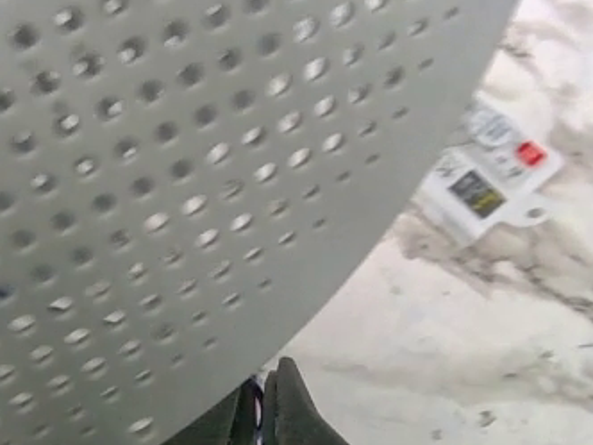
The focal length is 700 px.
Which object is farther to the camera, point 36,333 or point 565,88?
point 565,88

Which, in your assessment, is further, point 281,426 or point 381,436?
point 381,436

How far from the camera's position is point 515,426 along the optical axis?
0.318 metres

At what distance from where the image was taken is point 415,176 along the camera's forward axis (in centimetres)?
8.9

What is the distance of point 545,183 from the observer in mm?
382

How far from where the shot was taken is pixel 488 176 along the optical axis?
1.240 feet

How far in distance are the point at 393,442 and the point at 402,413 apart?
1.4 cm

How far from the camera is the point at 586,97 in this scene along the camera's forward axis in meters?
0.412

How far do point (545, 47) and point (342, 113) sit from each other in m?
0.392

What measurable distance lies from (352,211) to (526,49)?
1.246 ft

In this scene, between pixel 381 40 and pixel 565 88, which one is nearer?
pixel 381 40

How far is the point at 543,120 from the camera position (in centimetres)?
40.3

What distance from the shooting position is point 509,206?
370 millimetres

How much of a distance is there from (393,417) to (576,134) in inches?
7.74

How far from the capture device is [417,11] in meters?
0.076

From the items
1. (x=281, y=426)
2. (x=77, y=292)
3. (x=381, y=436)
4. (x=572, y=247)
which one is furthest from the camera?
(x=572, y=247)

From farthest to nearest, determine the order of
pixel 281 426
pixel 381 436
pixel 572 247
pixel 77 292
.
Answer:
pixel 572 247, pixel 381 436, pixel 281 426, pixel 77 292

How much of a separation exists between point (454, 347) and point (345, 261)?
0.260 meters

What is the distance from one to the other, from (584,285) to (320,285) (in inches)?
11.85

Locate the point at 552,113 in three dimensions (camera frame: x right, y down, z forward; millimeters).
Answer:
(147, -62, 406)

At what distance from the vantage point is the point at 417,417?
1.045 feet

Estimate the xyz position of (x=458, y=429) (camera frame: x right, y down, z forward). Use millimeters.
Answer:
(75, 96, 316)

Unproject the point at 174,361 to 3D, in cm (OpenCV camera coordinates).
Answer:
(-1.5, 1.7, 8.5)
